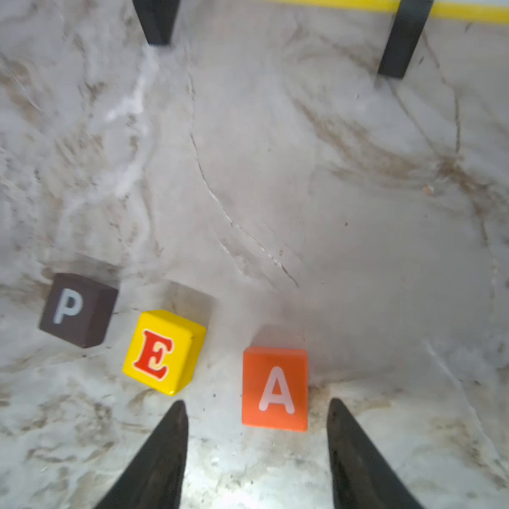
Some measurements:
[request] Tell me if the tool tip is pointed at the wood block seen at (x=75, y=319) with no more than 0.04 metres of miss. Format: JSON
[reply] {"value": false}
